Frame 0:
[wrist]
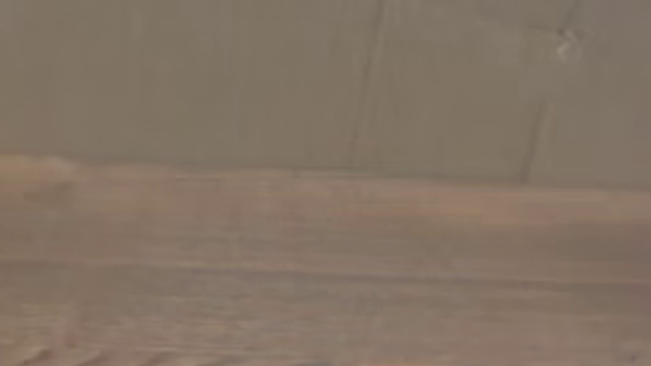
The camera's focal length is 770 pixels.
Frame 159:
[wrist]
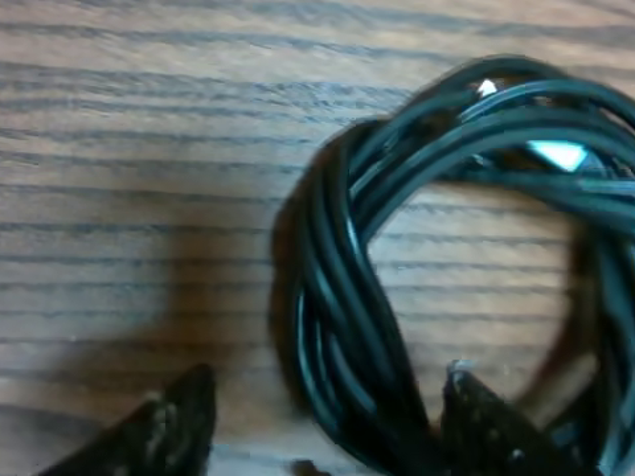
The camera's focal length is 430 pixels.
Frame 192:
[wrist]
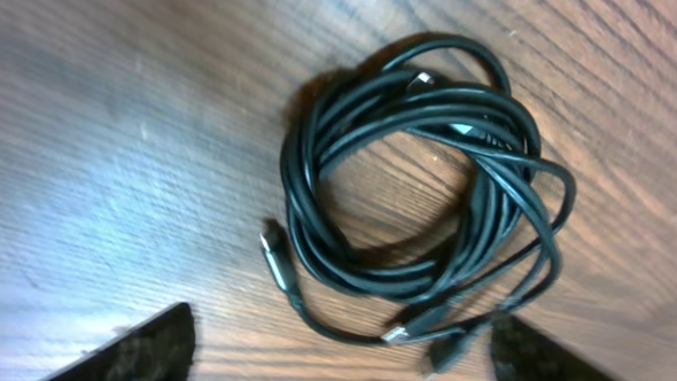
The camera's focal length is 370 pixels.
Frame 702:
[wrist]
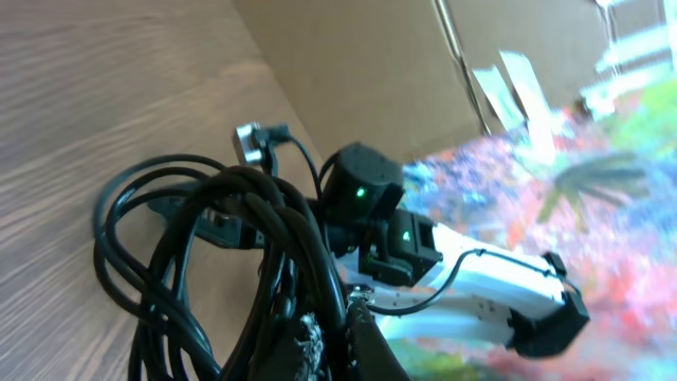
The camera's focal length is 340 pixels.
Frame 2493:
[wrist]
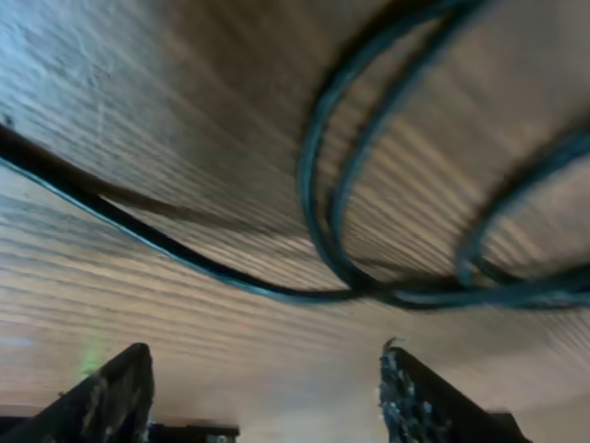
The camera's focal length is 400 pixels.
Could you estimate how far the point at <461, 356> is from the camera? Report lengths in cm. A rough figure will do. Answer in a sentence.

That's 28 centimeters.

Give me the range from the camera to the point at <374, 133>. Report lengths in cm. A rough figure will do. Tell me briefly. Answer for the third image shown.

14 centimeters, roughly.

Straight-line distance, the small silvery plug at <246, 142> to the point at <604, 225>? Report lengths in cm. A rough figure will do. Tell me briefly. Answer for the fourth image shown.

110 centimeters or so.

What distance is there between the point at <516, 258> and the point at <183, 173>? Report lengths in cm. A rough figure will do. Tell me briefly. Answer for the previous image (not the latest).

Roughly 46 centimeters in a straight line.

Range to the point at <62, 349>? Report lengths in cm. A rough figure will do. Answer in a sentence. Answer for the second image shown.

The point at <62, 349> sits about 10 centimeters away.

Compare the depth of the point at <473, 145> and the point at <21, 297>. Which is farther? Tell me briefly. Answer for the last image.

Farther: the point at <21, 297>

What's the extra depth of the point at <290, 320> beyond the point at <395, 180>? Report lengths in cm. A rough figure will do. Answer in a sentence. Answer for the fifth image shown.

It's 7 centimeters deeper.

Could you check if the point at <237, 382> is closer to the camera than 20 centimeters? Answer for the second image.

Yep.

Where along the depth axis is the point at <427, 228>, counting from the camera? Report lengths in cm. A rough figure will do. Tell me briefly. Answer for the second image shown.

11 centimeters.

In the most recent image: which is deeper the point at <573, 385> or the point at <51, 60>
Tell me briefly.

the point at <573, 385>

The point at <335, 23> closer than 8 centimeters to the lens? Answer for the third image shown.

Nope.

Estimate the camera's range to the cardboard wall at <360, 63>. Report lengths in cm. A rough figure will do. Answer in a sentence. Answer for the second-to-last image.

It's roughly 86 centimeters from the lens.

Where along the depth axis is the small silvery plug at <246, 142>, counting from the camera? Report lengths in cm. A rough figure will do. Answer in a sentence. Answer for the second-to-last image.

The camera is 35 centimeters from the small silvery plug at <246, 142>.

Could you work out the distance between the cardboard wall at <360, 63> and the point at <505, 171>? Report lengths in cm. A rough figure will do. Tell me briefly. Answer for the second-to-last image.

About 50 centimeters apart.

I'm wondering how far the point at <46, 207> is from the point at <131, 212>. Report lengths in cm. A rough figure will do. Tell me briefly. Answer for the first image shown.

About 6 centimeters apart.

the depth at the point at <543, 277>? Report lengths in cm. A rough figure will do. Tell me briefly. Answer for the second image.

Approximately 12 centimeters.

